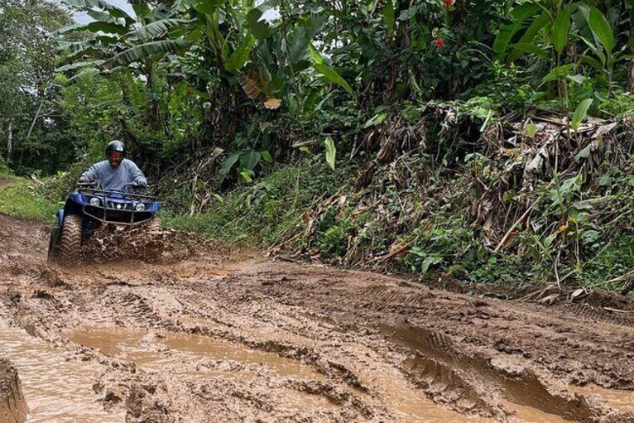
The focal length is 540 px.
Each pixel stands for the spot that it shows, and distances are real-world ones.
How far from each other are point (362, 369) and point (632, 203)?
3.32m

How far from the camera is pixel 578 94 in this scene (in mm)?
6875

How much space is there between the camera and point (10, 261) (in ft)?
22.6

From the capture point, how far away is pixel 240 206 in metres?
9.94

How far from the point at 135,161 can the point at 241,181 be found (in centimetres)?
429

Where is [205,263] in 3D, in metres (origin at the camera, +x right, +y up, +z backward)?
(-1.52, -0.71, -7.41)

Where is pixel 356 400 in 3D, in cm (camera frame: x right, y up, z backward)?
(19, -92, -266)

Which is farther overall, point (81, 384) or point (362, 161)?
point (362, 161)

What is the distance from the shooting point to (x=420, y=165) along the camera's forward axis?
7421 millimetres

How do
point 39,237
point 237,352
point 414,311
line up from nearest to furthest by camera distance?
point 237,352 → point 414,311 → point 39,237

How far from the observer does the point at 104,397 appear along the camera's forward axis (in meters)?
2.56

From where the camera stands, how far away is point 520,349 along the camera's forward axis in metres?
3.39

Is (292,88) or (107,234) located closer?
(107,234)

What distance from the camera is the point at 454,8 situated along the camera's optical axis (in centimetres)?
888

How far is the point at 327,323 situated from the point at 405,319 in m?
0.62

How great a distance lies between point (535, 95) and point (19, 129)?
94.0 ft

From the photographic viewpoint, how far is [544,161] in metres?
5.94

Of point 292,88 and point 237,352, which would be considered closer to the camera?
point 237,352

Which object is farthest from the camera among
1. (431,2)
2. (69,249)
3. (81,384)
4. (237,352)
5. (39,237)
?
(39,237)

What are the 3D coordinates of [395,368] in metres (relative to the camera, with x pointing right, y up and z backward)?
(0.46, -0.93, -3.21)

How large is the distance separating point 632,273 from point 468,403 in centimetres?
266

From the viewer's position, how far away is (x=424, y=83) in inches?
341

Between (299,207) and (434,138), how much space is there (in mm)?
2474
